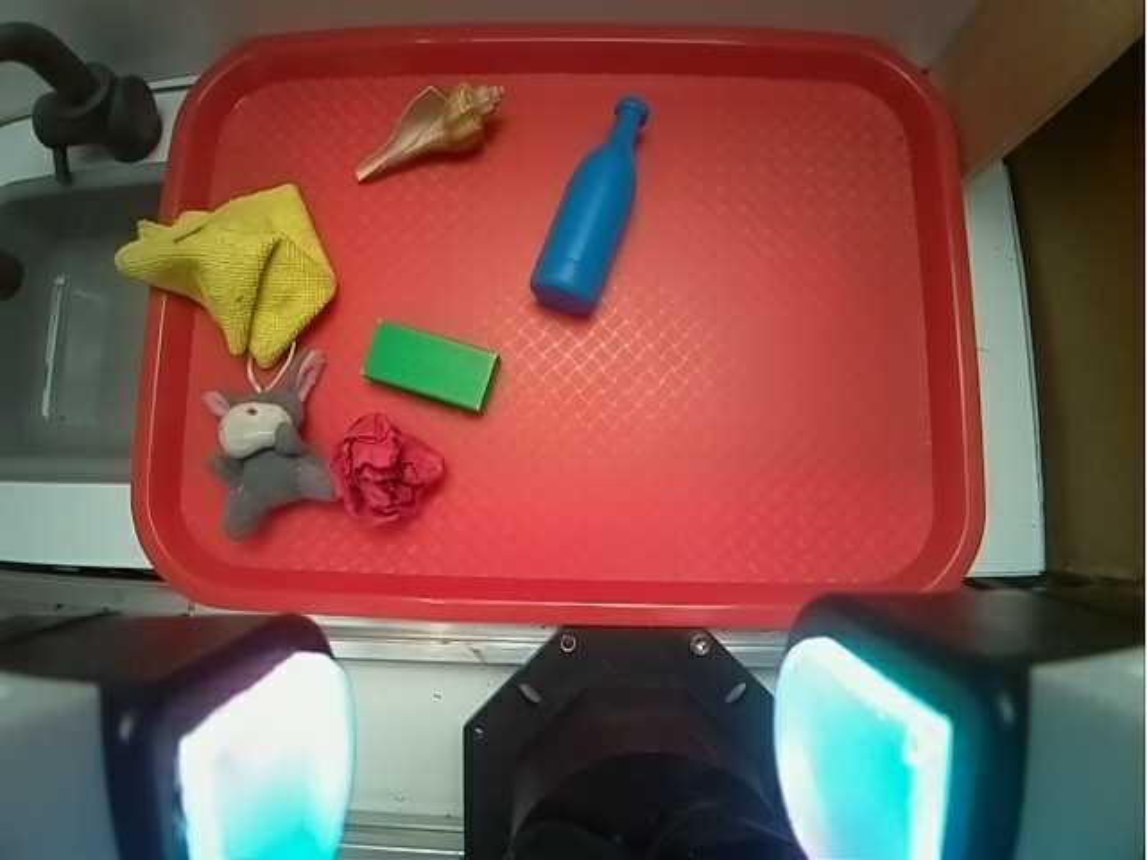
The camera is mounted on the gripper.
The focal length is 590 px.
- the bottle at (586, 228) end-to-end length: 0.113 m
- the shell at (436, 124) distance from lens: 0.297 m
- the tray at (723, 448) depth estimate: 0.298 m
